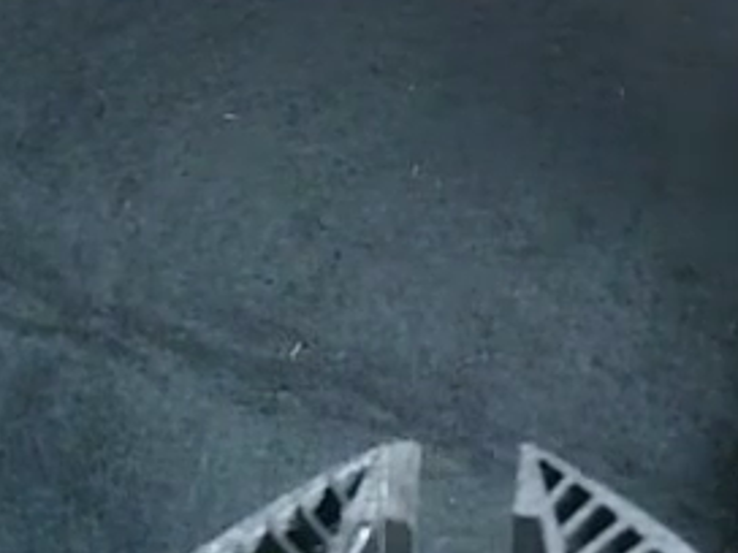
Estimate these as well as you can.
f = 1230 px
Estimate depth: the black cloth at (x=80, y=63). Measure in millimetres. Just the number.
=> 256
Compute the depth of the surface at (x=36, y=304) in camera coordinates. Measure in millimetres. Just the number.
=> 221
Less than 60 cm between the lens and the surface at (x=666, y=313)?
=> Yes.
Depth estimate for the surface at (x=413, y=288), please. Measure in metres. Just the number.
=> 0.236
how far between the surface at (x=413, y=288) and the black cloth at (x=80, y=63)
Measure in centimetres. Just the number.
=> 8.2
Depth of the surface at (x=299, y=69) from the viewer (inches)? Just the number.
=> 10.5
